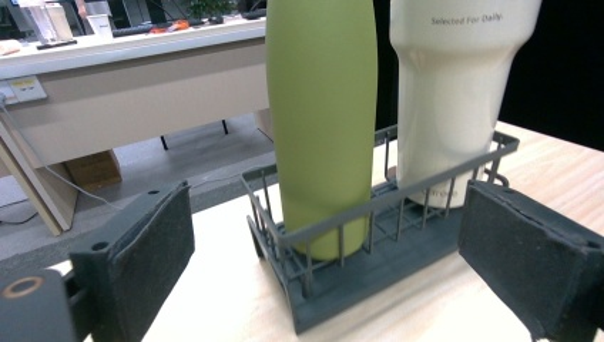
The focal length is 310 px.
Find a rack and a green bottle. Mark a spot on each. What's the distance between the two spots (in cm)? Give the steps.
Rack: pixel (413, 230), depth ≈ 29.9 cm
Green bottle: pixel (321, 46), depth ≈ 15.7 cm
Gap in the image plane ≈ 15.6 cm
Depth gap = 29.9 - 15.7 = 14.2 cm
Straight-line distance = √(gap in the image plane² + depth gap²) = √(15.6² + 14.2²) = 21.1 cm
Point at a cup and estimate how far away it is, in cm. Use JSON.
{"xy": [99, 19], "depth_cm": 120.8}
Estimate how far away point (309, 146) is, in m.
0.186
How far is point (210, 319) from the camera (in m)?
0.261
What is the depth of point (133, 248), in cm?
6.6
